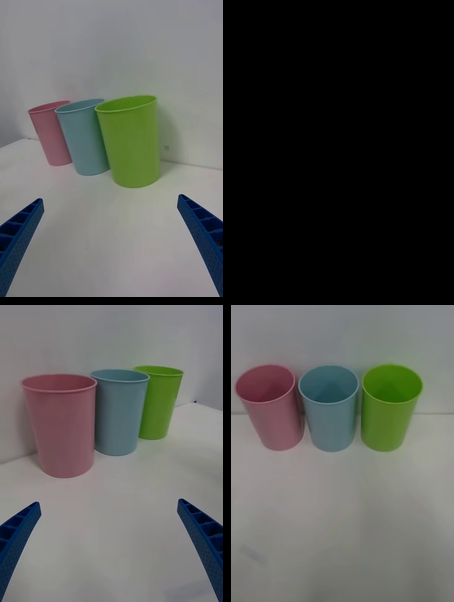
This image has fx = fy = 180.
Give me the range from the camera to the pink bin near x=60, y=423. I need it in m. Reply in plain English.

Looks like 0.386 m.

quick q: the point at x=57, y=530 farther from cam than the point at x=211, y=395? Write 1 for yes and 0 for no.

0

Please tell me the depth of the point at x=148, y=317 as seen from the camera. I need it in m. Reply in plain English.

The depth is 0.565 m.

